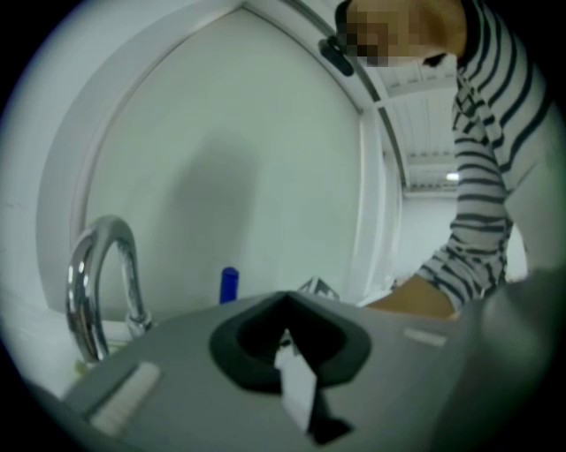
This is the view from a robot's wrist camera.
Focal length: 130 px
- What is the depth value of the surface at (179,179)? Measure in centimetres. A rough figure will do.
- 30cm
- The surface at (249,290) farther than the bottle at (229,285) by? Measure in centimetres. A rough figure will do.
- 28cm
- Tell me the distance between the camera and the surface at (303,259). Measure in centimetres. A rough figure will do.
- 65cm
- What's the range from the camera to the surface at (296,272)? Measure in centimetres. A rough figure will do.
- 63cm
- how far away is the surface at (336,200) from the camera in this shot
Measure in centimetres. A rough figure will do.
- 82cm
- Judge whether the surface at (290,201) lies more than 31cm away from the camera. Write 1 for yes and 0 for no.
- 1
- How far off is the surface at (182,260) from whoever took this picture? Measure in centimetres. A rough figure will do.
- 32cm
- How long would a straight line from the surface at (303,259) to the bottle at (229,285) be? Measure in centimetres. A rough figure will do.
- 50cm
